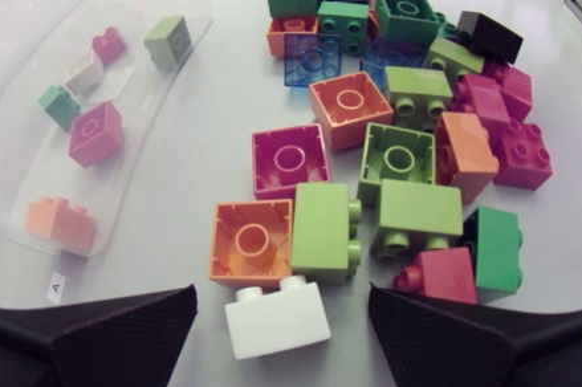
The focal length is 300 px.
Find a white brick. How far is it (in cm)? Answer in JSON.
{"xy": [277, 320], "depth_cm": 9.2}
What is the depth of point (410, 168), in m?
0.115
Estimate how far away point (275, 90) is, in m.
0.172
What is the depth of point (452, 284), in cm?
8.7
